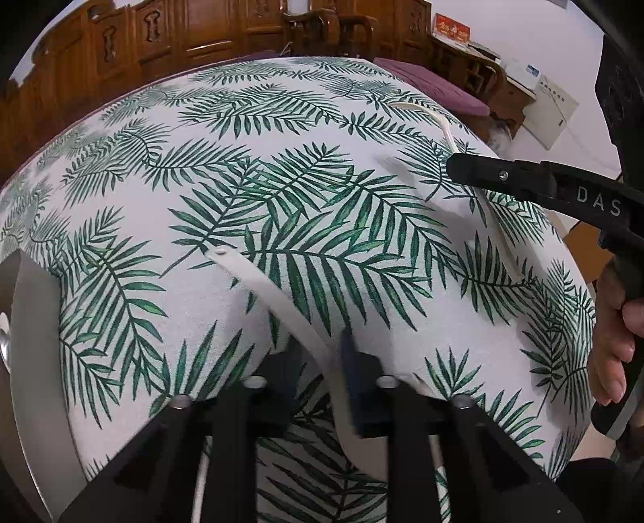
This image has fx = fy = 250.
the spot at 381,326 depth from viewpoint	139 mm
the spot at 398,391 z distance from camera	73 mm
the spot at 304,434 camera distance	107 mm
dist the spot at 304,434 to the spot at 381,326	75 mm
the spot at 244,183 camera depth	182 mm
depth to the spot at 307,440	106 mm
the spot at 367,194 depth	188 mm
